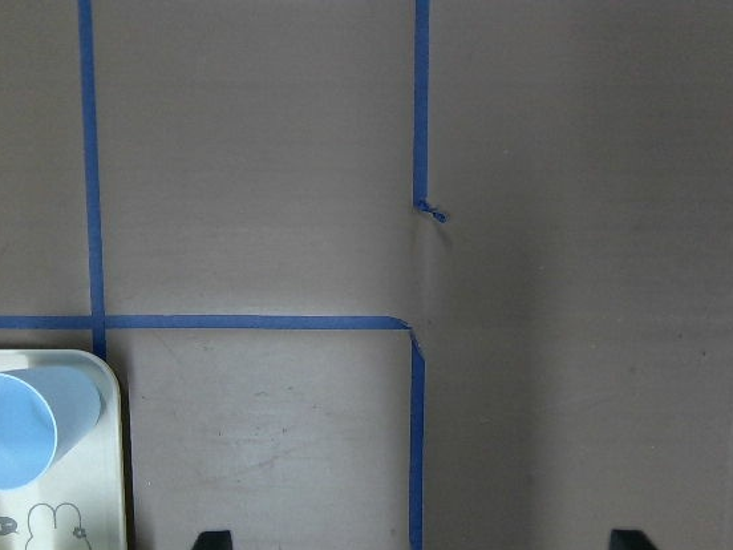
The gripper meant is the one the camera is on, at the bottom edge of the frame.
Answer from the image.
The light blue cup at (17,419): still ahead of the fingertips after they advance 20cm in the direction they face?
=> Yes
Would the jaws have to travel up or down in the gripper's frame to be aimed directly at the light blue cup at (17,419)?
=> Down
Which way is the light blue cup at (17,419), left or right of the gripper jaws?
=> Left
